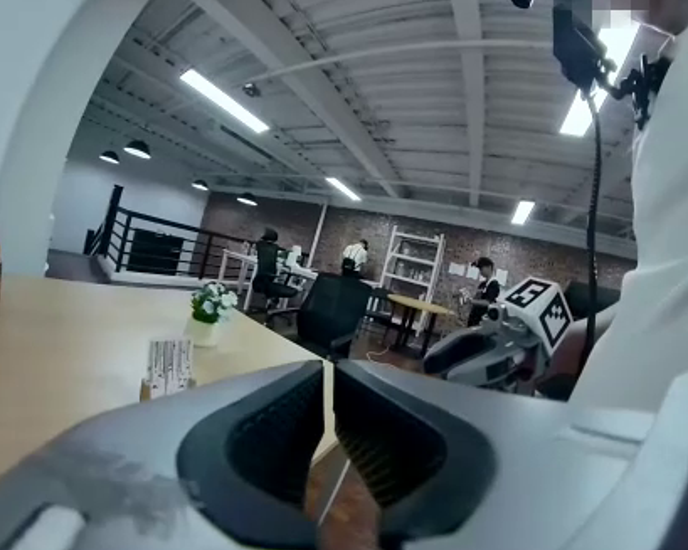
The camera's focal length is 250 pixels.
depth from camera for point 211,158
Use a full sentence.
The depth of point 211,158 is 3.81 meters.
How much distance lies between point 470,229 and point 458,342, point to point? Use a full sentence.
The distance separating point 470,229 and point 458,342 is roughly 4.53 meters.
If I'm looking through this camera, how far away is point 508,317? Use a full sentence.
From the lens, point 508,317 is about 0.33 meters away.
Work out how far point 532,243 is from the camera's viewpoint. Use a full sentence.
Point 532,243 appears at a camera distance of 4.01 meters.
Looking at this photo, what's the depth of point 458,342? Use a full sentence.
Judging by eye, point 458,342 is 0.35 meters from the camera.
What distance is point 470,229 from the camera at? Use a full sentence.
The camera sees point 470,229 at a depth of 4.28 meters.
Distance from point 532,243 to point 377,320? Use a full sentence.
A string stretched from point 377,320 to point 532,243 would measure 3.05 meters.
